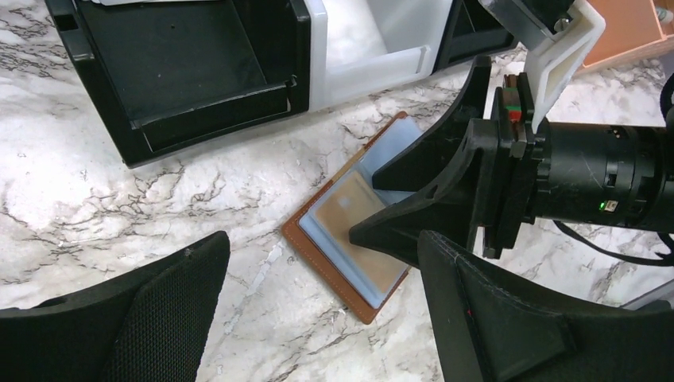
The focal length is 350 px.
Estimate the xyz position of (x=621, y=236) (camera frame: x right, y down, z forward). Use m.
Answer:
(0.360, 0.053, 0.437)

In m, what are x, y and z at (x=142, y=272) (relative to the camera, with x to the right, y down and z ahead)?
(-0.055, 0.021, 0.095)

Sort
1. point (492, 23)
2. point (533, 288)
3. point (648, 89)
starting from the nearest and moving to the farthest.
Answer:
point (533, 288)
point (492, 23)
point (648, 89)

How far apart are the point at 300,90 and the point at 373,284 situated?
156 mm

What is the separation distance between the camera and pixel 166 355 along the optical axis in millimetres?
94

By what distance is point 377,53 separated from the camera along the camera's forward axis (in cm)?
30.9

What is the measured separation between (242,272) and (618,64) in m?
0.547

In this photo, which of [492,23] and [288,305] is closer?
[288,305]

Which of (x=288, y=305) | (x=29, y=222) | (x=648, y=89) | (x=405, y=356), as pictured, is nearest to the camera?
(x=29, y=222)

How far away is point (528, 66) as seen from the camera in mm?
173

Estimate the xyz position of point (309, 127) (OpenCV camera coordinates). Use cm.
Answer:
(-2.5, -5.4, 27.5)

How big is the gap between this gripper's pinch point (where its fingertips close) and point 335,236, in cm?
11.7

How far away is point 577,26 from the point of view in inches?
5.62

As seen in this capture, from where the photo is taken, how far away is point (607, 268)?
41.8cm

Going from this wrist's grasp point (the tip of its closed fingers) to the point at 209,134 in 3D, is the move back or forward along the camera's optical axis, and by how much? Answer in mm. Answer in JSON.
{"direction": "forward", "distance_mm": 62}

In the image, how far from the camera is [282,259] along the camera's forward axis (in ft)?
0.834

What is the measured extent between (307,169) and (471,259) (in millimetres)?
180

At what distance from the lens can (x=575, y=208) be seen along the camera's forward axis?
181 millimetres

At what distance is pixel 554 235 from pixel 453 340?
0.344 meters

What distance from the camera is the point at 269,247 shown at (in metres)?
0.251

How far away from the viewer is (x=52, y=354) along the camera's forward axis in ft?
0.186

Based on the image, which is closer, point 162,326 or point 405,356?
point 162,326

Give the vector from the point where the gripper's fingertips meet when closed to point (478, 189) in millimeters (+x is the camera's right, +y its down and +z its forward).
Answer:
(74, -21, 17)

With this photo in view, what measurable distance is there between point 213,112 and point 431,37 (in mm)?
173

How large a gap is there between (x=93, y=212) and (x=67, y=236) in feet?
0.063

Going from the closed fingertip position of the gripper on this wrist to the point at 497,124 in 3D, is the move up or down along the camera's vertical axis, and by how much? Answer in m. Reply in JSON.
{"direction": "up", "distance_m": 0.051}

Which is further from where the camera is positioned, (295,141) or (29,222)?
(295,141)
